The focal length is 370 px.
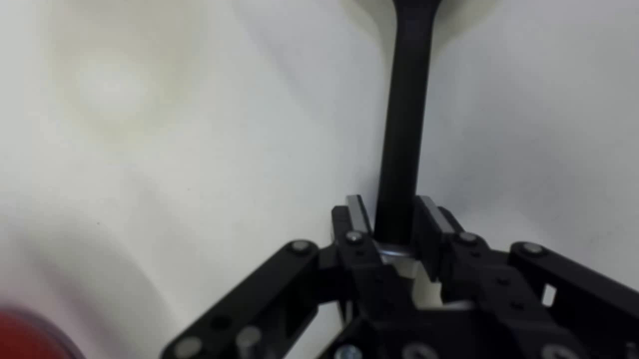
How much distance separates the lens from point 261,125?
185 mm

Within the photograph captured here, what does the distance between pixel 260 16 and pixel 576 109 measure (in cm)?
14.7

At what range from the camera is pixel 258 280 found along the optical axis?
0.103 m

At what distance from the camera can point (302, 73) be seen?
176mm

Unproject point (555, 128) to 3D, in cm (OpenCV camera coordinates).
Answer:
(10.3, -2.2, 15.9)

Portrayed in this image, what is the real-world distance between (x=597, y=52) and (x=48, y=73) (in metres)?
0.271

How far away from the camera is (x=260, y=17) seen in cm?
17.6

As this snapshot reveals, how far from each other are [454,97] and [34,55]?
0.738 ft

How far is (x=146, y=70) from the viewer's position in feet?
0.630

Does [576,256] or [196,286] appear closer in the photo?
[576,256]

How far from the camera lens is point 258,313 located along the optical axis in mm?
90

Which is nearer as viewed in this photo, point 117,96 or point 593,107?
point 593,107

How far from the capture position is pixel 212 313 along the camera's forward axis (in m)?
0.090

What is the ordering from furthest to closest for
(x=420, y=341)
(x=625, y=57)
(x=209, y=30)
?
(x=209, y=30) → (x=625, y=57) → (x=420, y=341)

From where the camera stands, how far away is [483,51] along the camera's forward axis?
16.0cm

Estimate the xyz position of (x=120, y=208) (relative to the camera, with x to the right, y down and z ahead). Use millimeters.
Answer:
(-115, 17, 211)

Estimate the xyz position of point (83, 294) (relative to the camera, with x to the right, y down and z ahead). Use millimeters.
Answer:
(-147, 72, 228)

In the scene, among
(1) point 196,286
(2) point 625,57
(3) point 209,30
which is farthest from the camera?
(1) point 196,286

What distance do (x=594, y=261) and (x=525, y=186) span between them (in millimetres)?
45

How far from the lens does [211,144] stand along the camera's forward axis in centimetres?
19.2

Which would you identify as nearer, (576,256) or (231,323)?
(231,323)

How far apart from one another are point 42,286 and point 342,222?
210mm

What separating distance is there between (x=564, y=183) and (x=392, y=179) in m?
0.078
